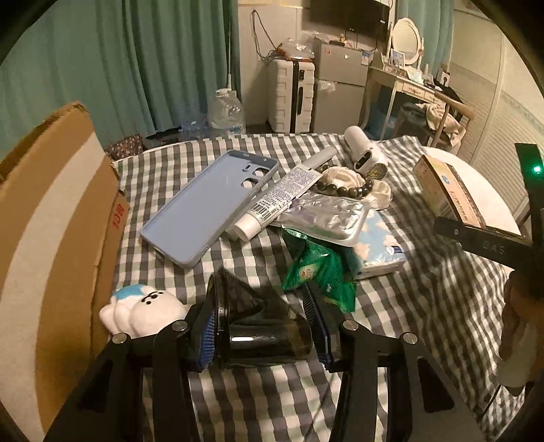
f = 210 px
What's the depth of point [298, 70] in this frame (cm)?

It's about 100.9 centimetres away.

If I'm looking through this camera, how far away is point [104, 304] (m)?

0.130 metres.

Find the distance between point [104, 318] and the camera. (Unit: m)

It's 0.104 metres away.

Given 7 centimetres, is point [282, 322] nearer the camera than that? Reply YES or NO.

NO

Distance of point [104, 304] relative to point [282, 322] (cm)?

Around 14.7 centimetres, point to point.

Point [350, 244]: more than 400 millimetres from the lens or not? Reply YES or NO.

NO

